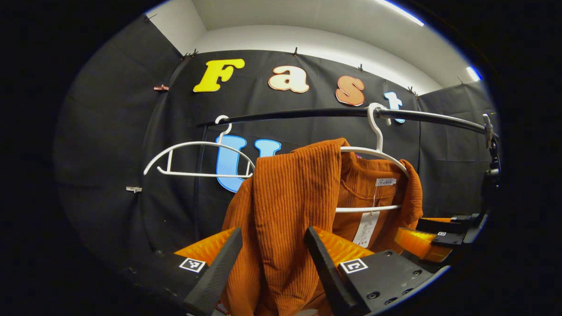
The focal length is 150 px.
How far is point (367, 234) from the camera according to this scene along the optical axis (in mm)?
199

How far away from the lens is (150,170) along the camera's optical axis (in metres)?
0.63

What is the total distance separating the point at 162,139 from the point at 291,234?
0.90 meters

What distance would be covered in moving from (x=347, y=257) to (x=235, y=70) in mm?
1008

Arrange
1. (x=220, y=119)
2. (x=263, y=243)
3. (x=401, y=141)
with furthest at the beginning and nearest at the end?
(x=401, y=141) → (x=220, y=119) → (x=263, y=243)

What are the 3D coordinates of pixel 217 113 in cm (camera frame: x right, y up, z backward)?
(-32.9, 26.9, -70.8)

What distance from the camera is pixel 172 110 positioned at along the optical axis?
2.263ft

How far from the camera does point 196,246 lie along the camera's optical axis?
0.261 ft

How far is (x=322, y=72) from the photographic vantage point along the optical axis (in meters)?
0.77

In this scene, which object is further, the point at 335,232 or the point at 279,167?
the point at 335,232

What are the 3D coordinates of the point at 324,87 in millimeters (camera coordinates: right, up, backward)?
(251, 458, -752)

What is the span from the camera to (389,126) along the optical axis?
69.6cm

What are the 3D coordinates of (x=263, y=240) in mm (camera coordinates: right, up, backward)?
(-18, -98, -134)

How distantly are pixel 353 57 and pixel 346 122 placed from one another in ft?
2.46

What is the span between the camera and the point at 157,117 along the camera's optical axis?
653 millimetres

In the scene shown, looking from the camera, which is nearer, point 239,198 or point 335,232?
point 239,198

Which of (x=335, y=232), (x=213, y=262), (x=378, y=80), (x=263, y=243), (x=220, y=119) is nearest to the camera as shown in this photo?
(x=213, y=262)

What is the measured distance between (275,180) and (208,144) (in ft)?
0.93

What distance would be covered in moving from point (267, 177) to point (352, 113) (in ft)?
0.59

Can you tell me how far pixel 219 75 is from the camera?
73.0 cm

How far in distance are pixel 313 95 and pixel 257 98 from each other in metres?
0.30

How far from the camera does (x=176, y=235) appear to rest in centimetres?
62.6

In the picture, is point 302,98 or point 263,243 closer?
point 263,243
